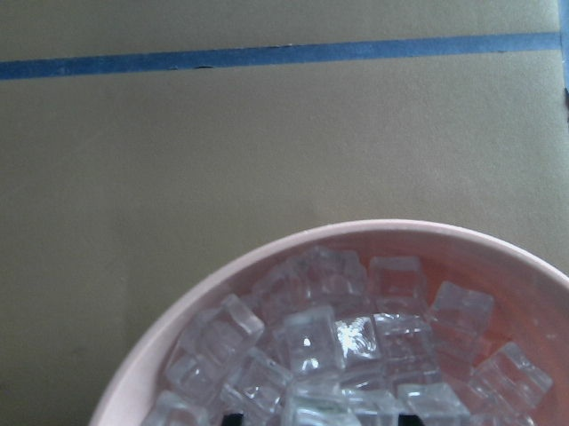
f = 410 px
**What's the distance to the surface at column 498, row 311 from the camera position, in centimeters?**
18.3 centimeters

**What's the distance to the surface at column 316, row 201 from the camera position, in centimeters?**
23.3 centimeters

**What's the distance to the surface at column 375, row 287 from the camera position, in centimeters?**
18.2 centimeters

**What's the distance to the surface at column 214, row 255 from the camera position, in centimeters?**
23.0 centimeters

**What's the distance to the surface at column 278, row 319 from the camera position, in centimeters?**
17.0 centimeters

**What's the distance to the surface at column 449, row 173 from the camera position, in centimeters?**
23.7 centimeters

